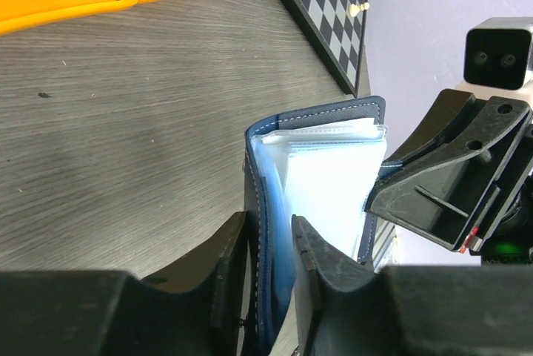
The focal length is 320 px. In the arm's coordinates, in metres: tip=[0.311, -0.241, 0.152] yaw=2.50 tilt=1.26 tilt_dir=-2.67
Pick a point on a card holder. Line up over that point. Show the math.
Card holder: pixel (300, 120)
Spot straight below the gripper: (113, 221)
Error right in the image ≈ -0.002 m
Error up in the image ≈ 0.042 m
Image right, in the arm's axes = (cos(yaw), sin(yaw)) = (cos(2.50), sin(2.50)) = (-0.801, 0.598)
Image up, in the arm's axes = (-sin(yaw), cos(yaw)) = (-0.598, -0.801)
Move = error right × image right + error up × image up = -0.002 × (-0.801, 0.598) + 0.042 × (-0.598, -0.801) = (-0.024, -0.035) m
New position = tip + move = (0.311, -0.241) + (-0.024, -0.035) = (0.287, -0.276) m
Distance to move = √((-0.024)² + (-0.035)²) = 0.042 m
Lined up already (within 0.02 m)? 0.042 ≥ 0.02, so no
